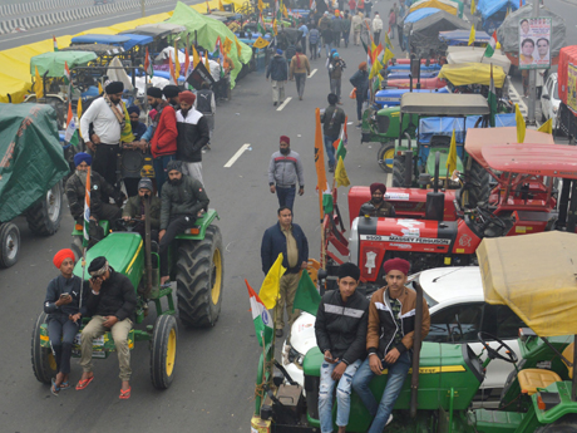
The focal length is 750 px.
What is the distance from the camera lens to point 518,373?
18.9 ft

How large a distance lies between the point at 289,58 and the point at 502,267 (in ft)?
82.7

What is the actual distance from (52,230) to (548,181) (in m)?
8.01

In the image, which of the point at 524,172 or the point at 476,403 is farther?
the point at 524,172

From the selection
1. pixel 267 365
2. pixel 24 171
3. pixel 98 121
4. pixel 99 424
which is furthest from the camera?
pixel 24 171

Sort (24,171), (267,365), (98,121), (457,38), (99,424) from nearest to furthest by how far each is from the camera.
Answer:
(267,365) < (99,424) < (98,121) < (24,171) < (457,38)

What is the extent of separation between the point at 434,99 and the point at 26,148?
712cm

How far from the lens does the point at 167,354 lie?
7.94 metres

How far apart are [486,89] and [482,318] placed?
12.8 metres

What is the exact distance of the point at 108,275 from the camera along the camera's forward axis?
292 inches

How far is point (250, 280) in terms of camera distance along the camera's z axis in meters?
10.8

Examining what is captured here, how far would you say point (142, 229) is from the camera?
8.58 m

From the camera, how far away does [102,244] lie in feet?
26.8

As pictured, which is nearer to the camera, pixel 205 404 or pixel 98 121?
pixel 205 404

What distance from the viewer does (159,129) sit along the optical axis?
382 inches

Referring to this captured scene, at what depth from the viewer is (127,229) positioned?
858 cm

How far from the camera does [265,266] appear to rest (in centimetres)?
901

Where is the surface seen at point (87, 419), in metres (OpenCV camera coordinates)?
(-1.95, 1.97, 7.37)

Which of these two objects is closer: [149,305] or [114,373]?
[114,373]

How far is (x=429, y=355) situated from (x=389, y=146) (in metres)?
11.1

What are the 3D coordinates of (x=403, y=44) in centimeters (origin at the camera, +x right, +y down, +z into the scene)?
(569, -852, 3688)

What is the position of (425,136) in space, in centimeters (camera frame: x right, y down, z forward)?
(270, -158, 1461)

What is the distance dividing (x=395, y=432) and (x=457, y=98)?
912 cm
